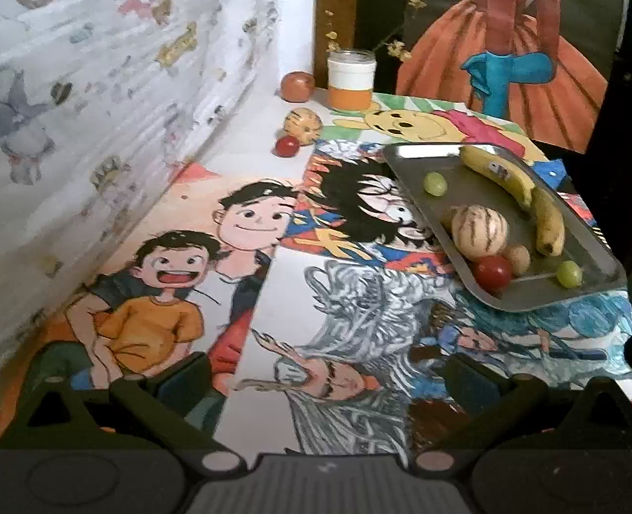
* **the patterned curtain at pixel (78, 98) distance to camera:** 7 inches
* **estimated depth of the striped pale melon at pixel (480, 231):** 11 inches
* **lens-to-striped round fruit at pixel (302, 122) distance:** 18 inches
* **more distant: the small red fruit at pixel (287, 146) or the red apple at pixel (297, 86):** the red apple
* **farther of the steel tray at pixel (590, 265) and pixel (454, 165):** pixel (454, 165)
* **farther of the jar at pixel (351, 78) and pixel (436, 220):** the jar at pixel (351, 78)
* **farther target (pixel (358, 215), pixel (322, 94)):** pixel (322, 94)
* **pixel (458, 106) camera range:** 25 inches
